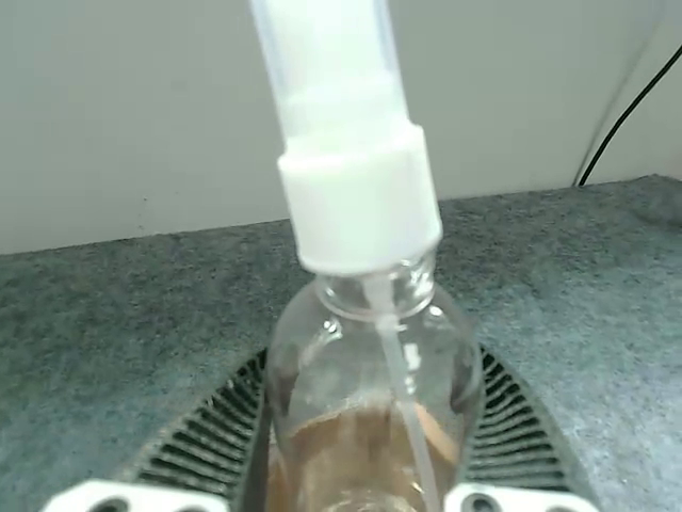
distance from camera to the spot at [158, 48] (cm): 23.2
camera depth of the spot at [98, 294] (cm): 23.7
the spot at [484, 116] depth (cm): 31.6
